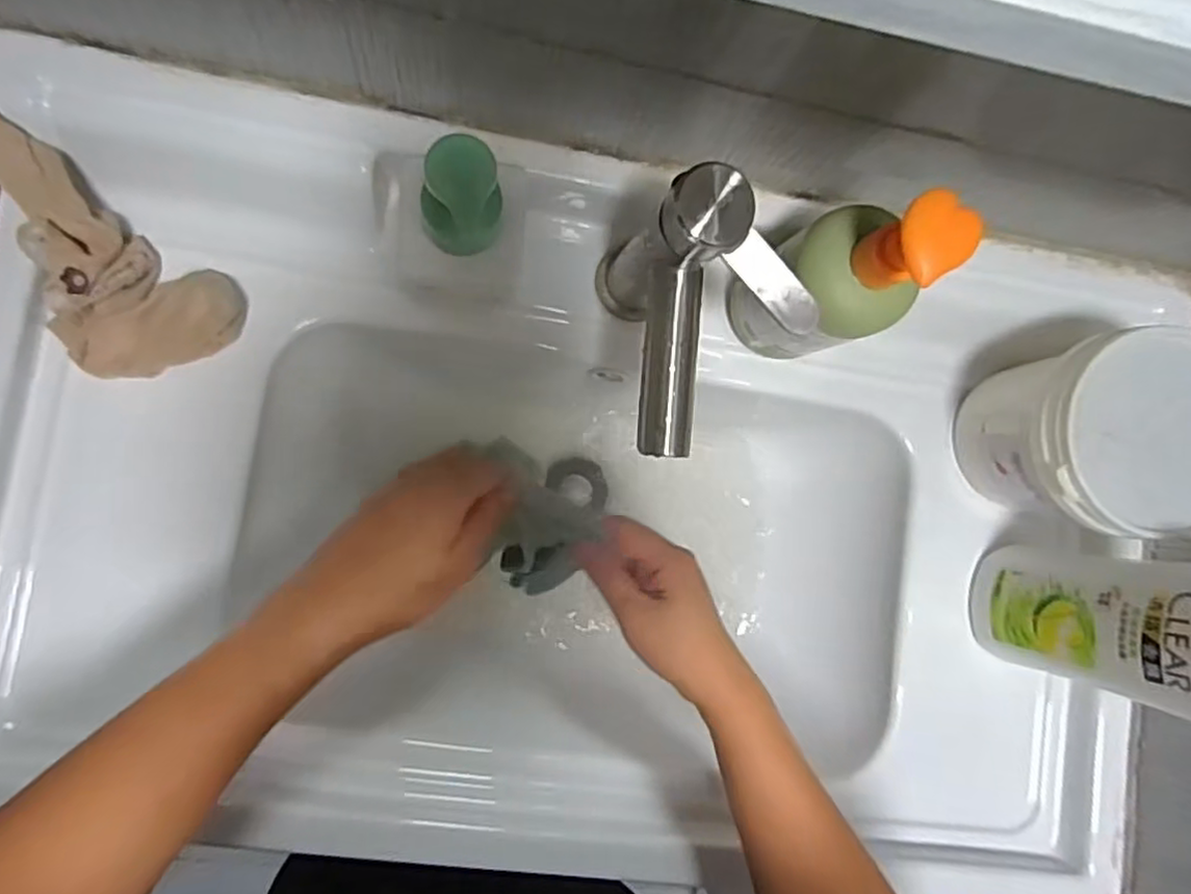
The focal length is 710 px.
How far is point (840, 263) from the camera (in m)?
0.365
